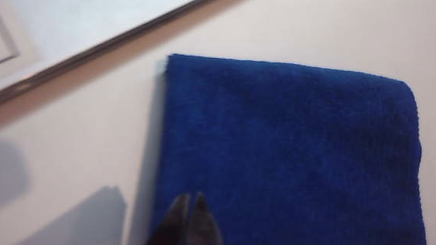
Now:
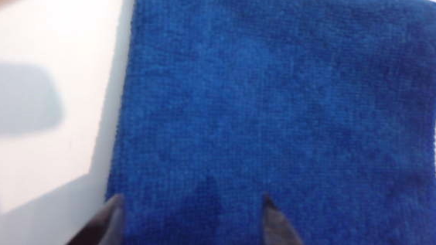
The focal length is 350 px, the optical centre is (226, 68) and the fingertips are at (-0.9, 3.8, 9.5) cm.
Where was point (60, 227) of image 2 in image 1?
out of view
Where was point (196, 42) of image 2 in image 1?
[213, 125]
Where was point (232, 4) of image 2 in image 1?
[239, 92]
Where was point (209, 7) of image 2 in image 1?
[221, 95]
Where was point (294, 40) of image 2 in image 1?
[291, 118]
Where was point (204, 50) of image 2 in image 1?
[219, 131]
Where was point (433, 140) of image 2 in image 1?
[418, 198]
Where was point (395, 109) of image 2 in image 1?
[382, 172]
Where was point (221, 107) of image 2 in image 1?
[235, 178]
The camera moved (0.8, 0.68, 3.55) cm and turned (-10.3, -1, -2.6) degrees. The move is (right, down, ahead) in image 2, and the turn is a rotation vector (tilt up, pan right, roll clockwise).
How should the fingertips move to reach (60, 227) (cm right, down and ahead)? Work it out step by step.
Match in image 1: out of view, so can't triangulate
Estimated depth ≈ 12.7 cm
Right of the camera = (x − centre x) × depth / focal length = (60 − 226) × 12.7 / 350 = -6.0 cm
Down from the camera = (y − centre y) × depth / focal length = (227 − 68) × 12.7 / 350 = 5.8 cm
From the fingertips = (right, down, depth) − fingertips = (-6.0, 5.8, 12.7) − (-0.9, 3.8, 9.5) = (-5.1, 2.0, 3.2) cm
Between the fingers? no
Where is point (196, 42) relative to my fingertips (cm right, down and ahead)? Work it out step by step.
Match in image 1: (213, 125)
Lens distortion: small
With the camera's turn undone = (213, 125) rotated by (10.3, 1, 2.6) degrees = (218, 61)
Disparity in x = 218 − 196 = 22 px
Pixels from centre = 218 − 226 = -8 px
Depth = (focal length × move right − pixels from centre × move ahead) / disparity = (350 × 0.8 − (-8) × 3.55) / 22 = (280 − (-28.4)) / 22 = 308.4 / 22 = 14.0 cm
Right of the camera = (x − centre x) × depth / focal length = (196 − 226) × 14.0 / 350 = -1.2 cm
Down from the camera = (y − centre y) × depth / focal length = (42 − 68) × 14.0 / 350 = -1.0 cm
From the fingertips = (right, down, depth) − fingertips = (-1.2, -1.0, 14.0) − (-0.9, 3.8, 9.5) = (-0.3, -4.8, 4.5) cm
Between the fingers? no
